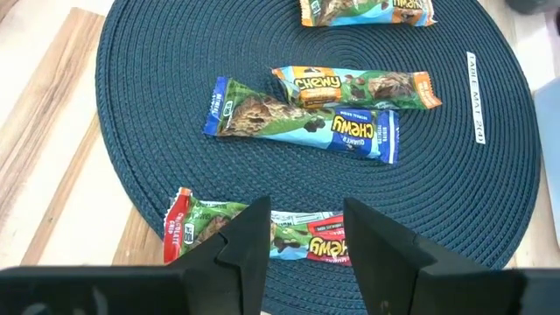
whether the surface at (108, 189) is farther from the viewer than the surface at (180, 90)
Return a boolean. false
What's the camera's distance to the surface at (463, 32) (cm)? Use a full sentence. Relative to the camera, the surface at (463, 32) sits at a depth of 28 cm.
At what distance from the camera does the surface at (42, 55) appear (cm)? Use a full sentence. The estimated depth of the surface at (42, 55) from the camera is 19 cm.
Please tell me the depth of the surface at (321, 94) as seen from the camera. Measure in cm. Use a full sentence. The estimated depth of the surface at (321, 94) from the camera is 20 cm.
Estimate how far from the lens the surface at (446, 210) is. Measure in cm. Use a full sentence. From the viewpoint of this photo, the surface at (446, 210) is 22 cm away.
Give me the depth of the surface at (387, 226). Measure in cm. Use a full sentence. From where the picture was taken, the surface at (387, 226) is about 8 cm away.
